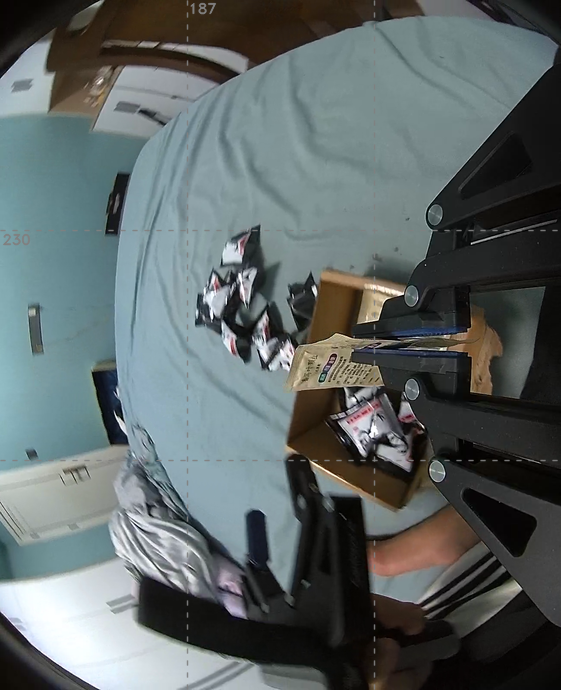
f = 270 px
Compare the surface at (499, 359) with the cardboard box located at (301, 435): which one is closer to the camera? the surface at (499, 359)
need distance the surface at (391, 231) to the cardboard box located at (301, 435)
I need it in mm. around 222 mm
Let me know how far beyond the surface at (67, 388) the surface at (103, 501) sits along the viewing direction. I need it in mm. around 411 mm
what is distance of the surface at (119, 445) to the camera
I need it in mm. around 1793 mm
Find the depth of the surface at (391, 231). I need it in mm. around 226 mm
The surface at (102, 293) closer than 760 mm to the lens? no
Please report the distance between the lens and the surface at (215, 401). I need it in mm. around 444 mm
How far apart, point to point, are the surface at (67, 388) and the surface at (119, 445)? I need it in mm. around 678 mm
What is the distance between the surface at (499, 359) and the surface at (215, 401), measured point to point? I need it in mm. around 418 mm
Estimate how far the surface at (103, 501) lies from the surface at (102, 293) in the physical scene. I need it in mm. around 2056 mm
